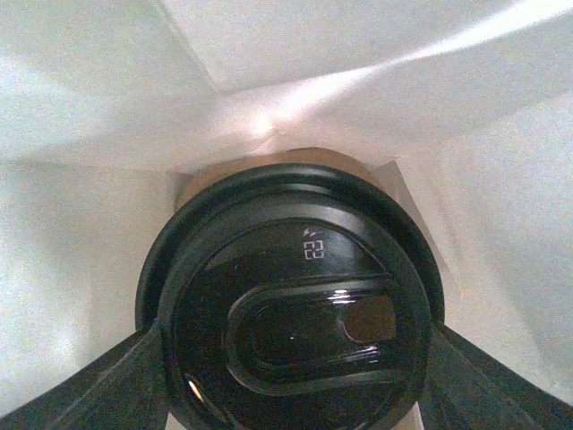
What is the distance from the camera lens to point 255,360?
9.4 cm

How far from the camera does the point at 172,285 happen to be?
9.1 cm

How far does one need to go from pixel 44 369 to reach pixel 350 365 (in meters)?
0.134

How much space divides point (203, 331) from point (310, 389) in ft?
0.106

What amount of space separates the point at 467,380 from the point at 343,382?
3.2cm

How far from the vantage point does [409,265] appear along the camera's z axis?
92mm

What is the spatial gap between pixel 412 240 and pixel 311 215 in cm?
3.4

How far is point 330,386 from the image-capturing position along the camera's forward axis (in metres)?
0.093

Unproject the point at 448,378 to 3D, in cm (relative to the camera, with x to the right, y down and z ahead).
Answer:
(3.9, 3.8, 8.1)

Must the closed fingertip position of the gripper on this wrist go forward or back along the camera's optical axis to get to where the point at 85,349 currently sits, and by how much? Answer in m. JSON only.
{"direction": "forward", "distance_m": 0.063}

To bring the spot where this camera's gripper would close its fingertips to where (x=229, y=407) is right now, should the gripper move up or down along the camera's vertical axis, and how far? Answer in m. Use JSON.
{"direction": "down", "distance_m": 0.018}

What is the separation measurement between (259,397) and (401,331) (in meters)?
0.042

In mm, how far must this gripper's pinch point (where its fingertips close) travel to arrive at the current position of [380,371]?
25

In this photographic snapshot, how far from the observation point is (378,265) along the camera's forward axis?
92mm

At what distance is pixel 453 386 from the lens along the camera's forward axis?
0.079 meters

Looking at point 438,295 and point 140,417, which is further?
point 438,295

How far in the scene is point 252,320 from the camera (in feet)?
0.306

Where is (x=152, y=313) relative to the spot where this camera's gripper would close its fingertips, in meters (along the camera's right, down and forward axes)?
(-0.041, -0.005, 0.006)

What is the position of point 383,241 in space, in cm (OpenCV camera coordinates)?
(2.6, 0.7, 9.1)

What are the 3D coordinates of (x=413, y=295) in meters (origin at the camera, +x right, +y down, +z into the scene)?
(0.035, 0.021, 0.093)

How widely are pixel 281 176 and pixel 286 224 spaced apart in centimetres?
1.4

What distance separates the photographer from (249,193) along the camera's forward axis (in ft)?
0.313

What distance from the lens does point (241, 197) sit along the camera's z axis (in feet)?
0.313

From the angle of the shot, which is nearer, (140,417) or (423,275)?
(140,417)
